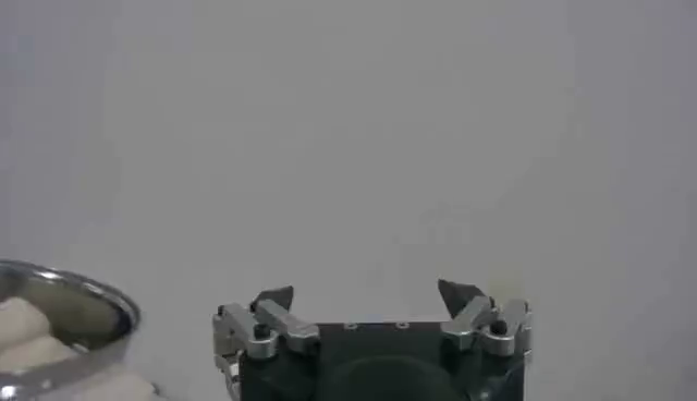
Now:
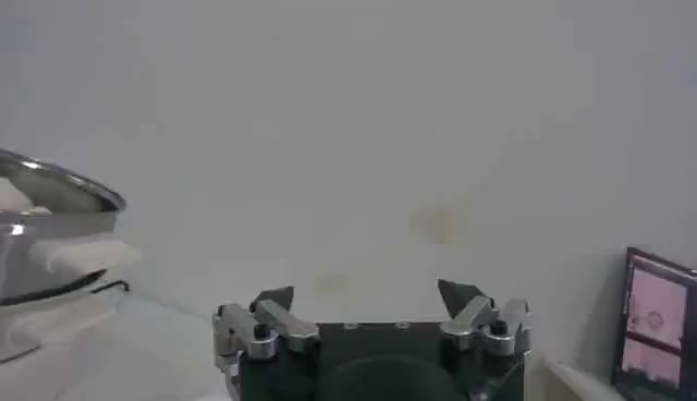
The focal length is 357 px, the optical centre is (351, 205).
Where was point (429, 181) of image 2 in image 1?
[479, 246]
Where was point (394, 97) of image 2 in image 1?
[429, 158]
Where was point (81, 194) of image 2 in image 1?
[98, 303]
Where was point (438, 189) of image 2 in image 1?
[490, 254]
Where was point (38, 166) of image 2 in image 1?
[56, 276]
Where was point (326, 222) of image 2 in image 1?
[366, 302]
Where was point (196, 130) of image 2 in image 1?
[222, 211]
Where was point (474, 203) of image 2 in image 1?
[535, 267]
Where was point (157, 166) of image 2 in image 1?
[184, 252]
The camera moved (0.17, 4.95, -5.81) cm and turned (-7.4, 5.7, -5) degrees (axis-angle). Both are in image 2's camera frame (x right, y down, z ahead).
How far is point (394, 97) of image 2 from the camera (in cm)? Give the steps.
In image 1: (429, 158)
Lens distortion: small
With the camera's turn undone = (429, 158) rotated by (7.4, -5.7, 5) degrees = (400, 117)
Parallax in y = 117 - 97 = 20 px
Pixels from centre = 117 - 205 = -88 px
Depth = (focal length · move down - pixels from centre · move ahead) / parallax = (357 · 4.95 - (-88) · (-5.81)) / 20 = (1767.15 - 511.28) / 20 = 1255.87 / 20 = 62.8 cm
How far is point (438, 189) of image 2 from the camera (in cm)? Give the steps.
In image 1: (490, 254)
Lens distortion: small
With the camera's turn undone = (490, 254) rotated by (7.4, -5.7, 5) degrees = (447, 217)
Parallax in y = 217 - 189 = 28 px
Pixels from centre = 217 - 205 = 12 px
Depth = (focal length · move down - pixels from centre · move ahead) / parallax = (357 · 4.95 - 12 · (-5.81)) / 28 = (1767.15 - (-69.72)) / 28 = 1836.87 / 28 = 65.6 cm
